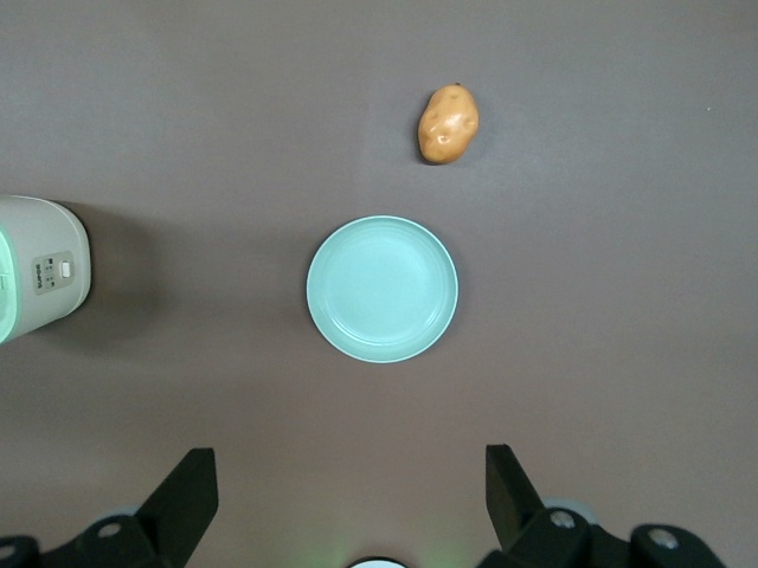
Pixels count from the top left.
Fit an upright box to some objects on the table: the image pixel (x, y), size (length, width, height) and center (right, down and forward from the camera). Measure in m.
1. turquoise plate: [381, 289]; [0.192, 0.192, 0.020]; [0.004, 0.007, 0.614] m

